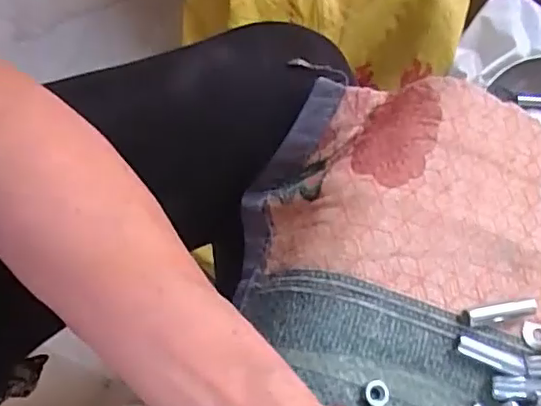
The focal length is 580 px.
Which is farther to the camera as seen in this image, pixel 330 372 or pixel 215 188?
pixel 215 188

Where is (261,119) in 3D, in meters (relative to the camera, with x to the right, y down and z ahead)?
(-0.005, -0.051, 0.358)

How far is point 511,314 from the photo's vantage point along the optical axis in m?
0.323

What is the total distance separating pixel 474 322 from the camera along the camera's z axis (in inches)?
12.64

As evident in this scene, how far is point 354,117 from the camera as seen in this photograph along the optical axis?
1.267 feet

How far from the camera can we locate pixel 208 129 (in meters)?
0.365

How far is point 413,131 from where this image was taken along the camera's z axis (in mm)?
364

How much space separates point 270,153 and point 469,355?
17.0 cm

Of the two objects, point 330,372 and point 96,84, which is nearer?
point 330,372

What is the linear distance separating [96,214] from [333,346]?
0.142 meters

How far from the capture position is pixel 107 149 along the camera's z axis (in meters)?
0.302

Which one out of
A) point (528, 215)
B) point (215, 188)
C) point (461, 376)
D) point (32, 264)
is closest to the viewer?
point (32, 264)

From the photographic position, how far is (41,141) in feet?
0.929

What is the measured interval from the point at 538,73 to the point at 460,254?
0.334m

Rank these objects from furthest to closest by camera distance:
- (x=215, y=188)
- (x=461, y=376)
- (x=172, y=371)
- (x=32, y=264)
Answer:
(x=215, y=188), (x=461, y=376), (x=32, y=264), (x=172, y=371)

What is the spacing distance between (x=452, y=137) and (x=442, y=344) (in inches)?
5.12

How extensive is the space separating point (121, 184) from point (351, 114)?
0.536 ft

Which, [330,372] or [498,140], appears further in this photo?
[498,140]

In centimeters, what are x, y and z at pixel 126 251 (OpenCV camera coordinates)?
(-6.7, 2.3, 27.6)

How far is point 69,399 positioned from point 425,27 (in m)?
0.591

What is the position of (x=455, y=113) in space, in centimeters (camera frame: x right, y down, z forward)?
(12.0, -5.8, 37.0)

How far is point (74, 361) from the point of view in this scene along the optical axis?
71.0cm

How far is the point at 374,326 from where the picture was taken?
1.051ft
